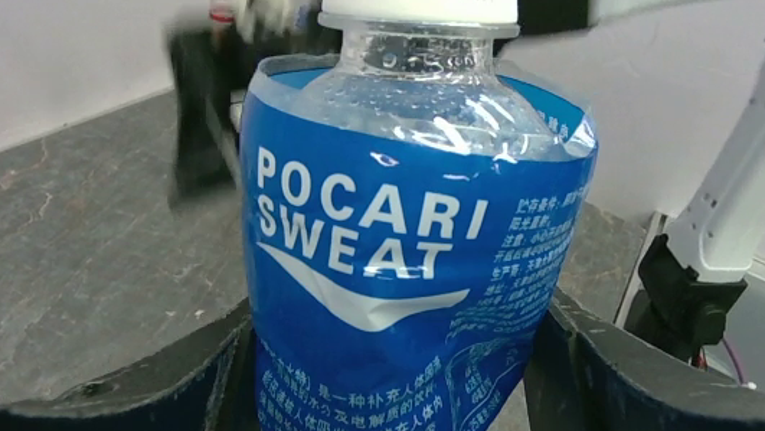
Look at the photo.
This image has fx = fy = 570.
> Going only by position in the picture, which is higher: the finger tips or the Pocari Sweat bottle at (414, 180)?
The Pocari Sweat bottle at (414, 180).
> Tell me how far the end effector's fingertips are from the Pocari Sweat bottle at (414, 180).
81 mm.
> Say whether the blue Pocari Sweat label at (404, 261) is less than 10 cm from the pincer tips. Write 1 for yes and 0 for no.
1
